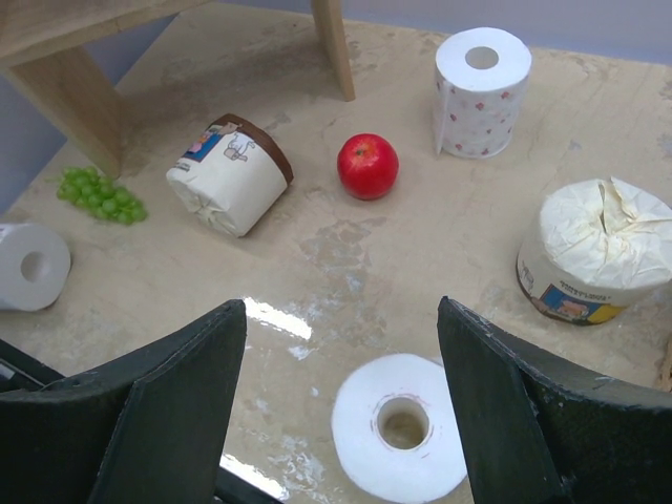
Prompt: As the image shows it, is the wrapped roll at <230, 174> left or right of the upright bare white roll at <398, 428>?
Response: left

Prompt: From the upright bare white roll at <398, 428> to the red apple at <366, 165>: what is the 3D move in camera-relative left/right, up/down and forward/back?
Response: left by 0.6 inches, up by 9.7 inches, forward by 6.3 inches

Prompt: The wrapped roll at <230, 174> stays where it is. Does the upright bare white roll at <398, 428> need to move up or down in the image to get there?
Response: up

